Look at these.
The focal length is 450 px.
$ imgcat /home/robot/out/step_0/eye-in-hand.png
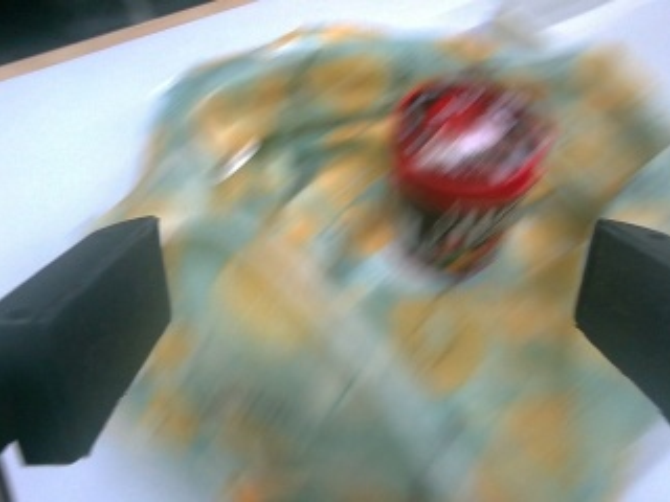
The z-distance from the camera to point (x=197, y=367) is 17.0 centimetres.
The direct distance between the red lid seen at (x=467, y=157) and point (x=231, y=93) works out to 12.4 centimetres.
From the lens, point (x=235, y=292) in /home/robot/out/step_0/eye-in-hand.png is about 17.0 centimetres away.
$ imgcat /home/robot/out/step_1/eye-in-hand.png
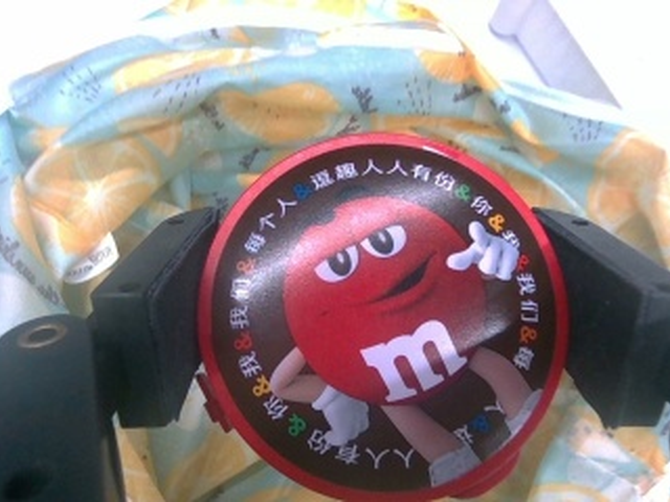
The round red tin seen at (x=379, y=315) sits 8.5 centimetres from the camera.
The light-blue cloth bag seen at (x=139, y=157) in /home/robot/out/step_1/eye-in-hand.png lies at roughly 16.2 centimetres from the camera.
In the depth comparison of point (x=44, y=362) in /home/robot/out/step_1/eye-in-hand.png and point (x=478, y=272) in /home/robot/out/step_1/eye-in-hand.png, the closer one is point (x=44, y=362) in /home/robot/out/step_1/eye-in-hand.png.
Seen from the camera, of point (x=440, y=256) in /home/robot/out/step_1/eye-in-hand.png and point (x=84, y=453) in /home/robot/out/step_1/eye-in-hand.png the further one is point (x=440, y=256) in /home/robot/out/step_1/eye-in-hand.png.
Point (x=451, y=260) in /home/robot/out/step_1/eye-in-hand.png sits 8.6 centimetres from the camera.
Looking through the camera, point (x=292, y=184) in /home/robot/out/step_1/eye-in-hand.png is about 8.8 centimetres away.
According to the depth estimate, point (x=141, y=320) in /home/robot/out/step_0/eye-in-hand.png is 8.3 centimetres from the camera.
